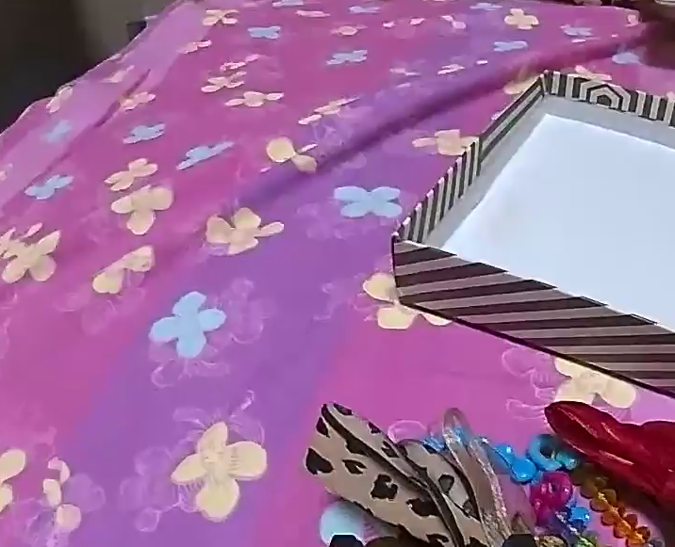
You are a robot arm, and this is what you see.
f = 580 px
camera to pixel (591, 514) distance pls
Tell me briefly. The camera is 17.4cm from pixel (591, 514).
Compute the depth of the striped box located at (567, 313) in camera coordinates. Tell me briefly. Its depth is about 21.1cm.
Point to the bedspread, then give the depth in centimetres. (134, 262), 30.9cm
